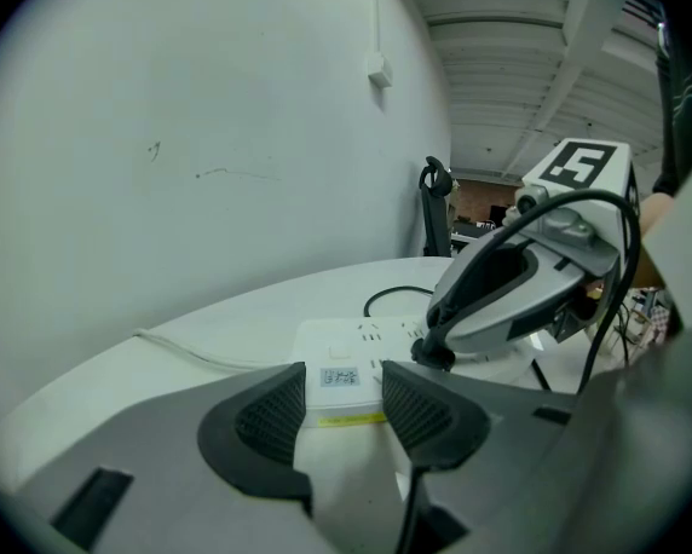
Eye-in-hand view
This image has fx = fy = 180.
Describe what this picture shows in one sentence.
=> A gripper's two dark-padded jaws point at a white power strip on a white surface beside a pale wall, while a second gripper with a black-and-white marker reaches in from the right.
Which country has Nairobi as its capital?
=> Kenya
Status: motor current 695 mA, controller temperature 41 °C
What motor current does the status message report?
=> The reported motor current is 695 mA.
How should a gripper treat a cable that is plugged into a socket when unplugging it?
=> Grip the plug firmly by its body and pull it straight out, rather than tugging on the cable.
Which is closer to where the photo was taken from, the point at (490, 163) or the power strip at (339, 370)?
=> power strip at (339, 370)
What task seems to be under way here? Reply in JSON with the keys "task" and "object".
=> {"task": "plugging in or unplugging a black plug", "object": "power strip"}
